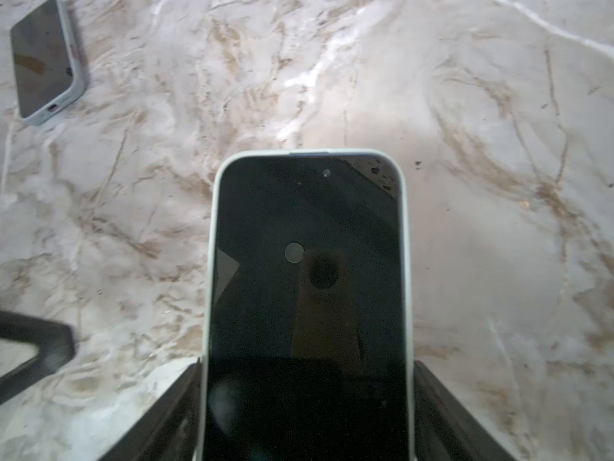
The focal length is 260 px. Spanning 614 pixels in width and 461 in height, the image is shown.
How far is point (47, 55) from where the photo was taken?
0.911 feet

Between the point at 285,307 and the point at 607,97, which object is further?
the point at 607,97

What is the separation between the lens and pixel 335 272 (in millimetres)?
92

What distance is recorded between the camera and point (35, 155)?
0.26 m

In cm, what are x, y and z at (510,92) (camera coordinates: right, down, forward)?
(13.6, -8.6, 17.2)

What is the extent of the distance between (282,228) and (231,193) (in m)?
0.02

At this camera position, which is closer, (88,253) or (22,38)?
(88,253)

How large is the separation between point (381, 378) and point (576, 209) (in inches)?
6.09

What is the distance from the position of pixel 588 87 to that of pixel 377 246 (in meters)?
0.19

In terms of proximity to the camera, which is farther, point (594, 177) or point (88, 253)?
point (88, 253)

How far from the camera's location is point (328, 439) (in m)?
0.08

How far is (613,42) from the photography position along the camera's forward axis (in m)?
0.17

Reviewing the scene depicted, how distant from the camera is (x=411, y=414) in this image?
0.08 m

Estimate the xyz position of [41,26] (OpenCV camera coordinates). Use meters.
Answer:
(-0.302, -0.218, 0.292)

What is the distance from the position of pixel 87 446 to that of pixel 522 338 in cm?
28.1

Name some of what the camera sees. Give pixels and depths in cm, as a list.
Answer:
- marble table [501, 200]: 15.8 cm
- pale phone case [404, 258]: 9.3 cm

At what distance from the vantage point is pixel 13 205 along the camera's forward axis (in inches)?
9.80

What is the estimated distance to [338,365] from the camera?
0.286ft
